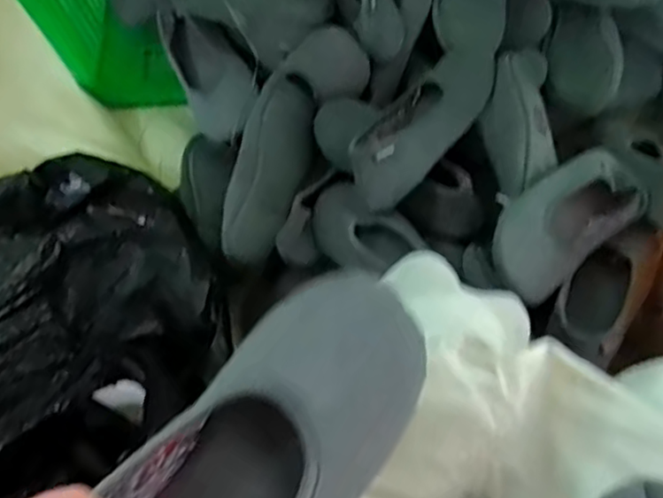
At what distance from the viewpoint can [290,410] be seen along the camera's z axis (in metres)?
0.32

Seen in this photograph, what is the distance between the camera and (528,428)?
17.10 inches

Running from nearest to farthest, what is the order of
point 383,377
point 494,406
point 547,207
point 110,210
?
point 383,377 < point 494,406 < point 547,207 < point 110,210

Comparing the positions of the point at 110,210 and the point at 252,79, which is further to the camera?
the point at 252,79

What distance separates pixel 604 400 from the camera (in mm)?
421

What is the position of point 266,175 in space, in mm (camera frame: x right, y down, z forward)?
(-77, -89, 804)

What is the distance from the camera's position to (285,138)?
826mm

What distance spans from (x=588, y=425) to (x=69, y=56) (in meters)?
0.80

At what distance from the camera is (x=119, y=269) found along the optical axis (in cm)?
75.7

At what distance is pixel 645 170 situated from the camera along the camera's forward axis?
767 millimetres

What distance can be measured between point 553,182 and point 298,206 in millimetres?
285

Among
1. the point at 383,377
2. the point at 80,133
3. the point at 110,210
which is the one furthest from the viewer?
the point at 80,133

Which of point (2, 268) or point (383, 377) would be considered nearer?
point (383, 377)

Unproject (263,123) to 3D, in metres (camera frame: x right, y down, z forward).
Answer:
(-0.082, -0.152, 0.808)

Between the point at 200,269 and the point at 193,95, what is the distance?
268 mm

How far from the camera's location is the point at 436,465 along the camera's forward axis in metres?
0.40

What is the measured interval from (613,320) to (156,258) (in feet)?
1.66

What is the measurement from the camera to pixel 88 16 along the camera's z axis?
95.8cm

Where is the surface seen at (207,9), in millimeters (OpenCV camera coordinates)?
(-168, -325, 912)

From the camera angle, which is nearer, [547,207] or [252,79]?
[547,207]

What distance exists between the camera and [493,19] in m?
0.88

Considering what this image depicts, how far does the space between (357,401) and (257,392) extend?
4.8cm

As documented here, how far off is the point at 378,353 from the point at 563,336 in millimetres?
403
